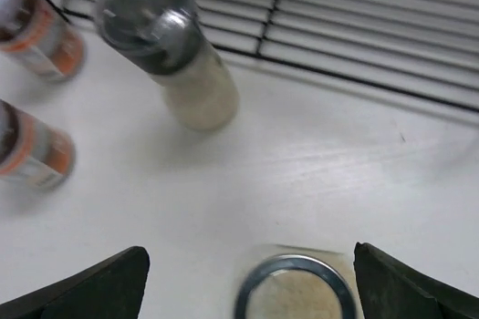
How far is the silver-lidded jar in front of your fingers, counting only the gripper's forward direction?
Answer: Around 5.1 inches to go.
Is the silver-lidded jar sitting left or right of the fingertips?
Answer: Left.
